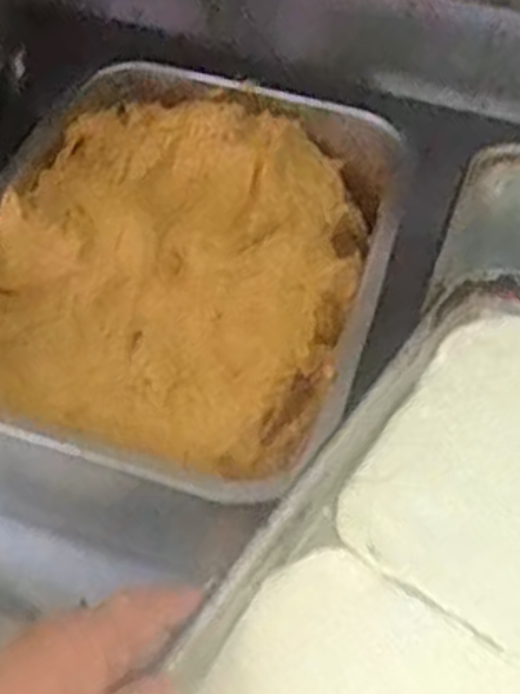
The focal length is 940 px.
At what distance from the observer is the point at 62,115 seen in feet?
2.25

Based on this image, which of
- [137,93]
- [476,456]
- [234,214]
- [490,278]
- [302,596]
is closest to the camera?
[302,596]

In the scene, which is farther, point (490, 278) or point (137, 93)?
point (137, 93)

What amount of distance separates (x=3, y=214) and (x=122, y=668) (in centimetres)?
32.9

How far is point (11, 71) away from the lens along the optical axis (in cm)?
71.5

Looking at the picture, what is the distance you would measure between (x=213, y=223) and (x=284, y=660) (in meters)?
0.30

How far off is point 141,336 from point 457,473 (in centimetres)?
21.9

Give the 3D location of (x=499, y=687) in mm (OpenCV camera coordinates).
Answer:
(101, 144, 421)

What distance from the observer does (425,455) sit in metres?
0.49

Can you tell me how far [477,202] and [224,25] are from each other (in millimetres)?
455

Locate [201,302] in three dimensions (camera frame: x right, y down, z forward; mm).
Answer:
(-39, -30, 610)

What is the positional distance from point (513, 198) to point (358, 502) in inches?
11.57

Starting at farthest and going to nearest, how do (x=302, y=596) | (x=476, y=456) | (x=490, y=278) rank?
(x=490, y=278), (x=476, y=456), (x=302, y=596)

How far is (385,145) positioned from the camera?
0.74 metres

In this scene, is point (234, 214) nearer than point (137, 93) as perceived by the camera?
Yes

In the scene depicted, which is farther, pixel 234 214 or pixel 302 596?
pixel 234 214

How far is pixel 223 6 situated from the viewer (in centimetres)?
97.1

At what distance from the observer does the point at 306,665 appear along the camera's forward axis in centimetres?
42.0

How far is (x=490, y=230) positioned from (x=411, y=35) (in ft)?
1.25

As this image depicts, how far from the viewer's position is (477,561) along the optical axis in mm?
455

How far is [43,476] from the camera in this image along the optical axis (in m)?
0.61

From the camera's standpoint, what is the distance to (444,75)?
38.81 inches

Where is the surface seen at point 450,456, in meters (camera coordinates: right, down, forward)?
(0.095, 0.054, 0.487)
